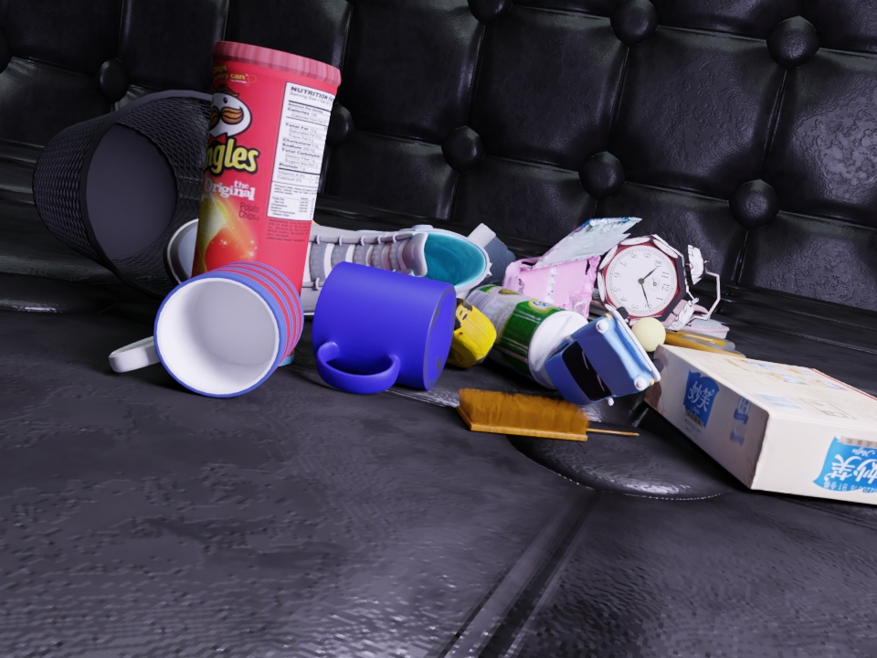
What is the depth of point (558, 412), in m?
0.568
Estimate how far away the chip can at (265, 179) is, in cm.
59.9
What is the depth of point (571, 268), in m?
0.864
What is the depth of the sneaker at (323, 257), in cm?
71.6
